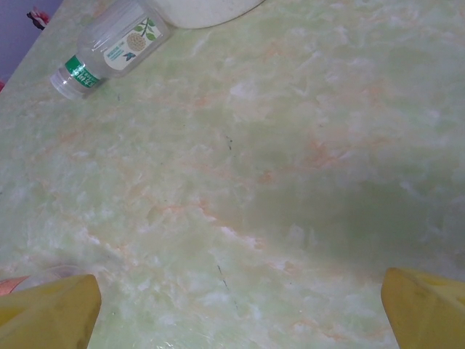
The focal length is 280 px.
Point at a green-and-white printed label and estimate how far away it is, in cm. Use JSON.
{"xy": [121, 54], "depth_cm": 35.4}
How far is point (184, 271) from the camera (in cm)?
24.6
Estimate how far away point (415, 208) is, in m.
0.199
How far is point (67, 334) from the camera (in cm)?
7.9
